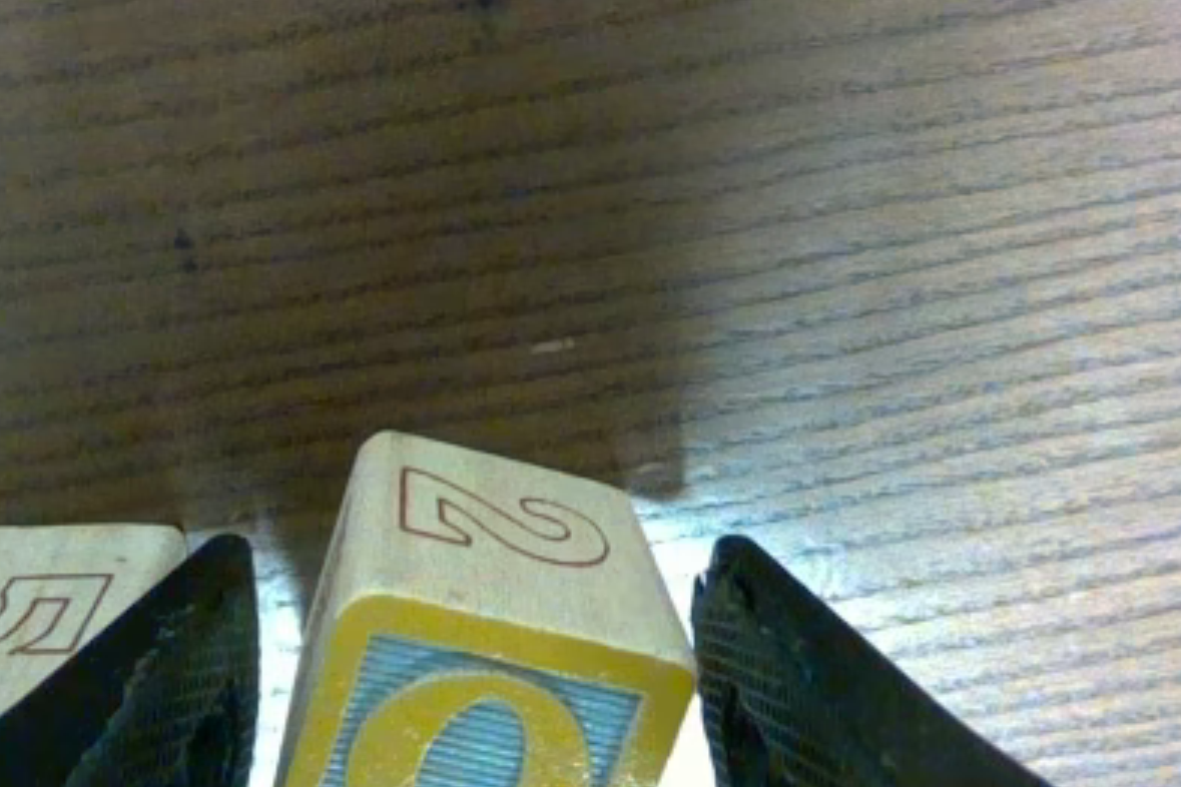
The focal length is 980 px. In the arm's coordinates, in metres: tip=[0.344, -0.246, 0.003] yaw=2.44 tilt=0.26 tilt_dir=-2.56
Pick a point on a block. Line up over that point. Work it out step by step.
Block: pixel (500, 668)
Going straight down, the gripper lands at: (461, 594)
Gap right in the image ≈ 0.002 m
Gap up in the image ≈ 0.004 m
Image right, in the arm's axes = (cos(yaw), sin(yaw)) = (cos(2.44), sin(2.44)) = (-0.764, 0.645)
Image up, in the arm's axes = (-sin(yaw), cos(yaw)) = (-0.645, -0.764)
Move = gap right × image right + gap up × image up = 0.002 × (-0.764, 0.645) + 0.004 × (-0.645, -0.764) = (-0.004, -0.002) m
Target = tip + move = (0.344, -0.246) + (-0.004, -0.002) = (0.340, -0.248) m
Distance to move = √((-0.004)² + (-0.002)²) = 0.004 m
Lined up before the move (within 0.02 m)? 0.004 < 0.02, so yes
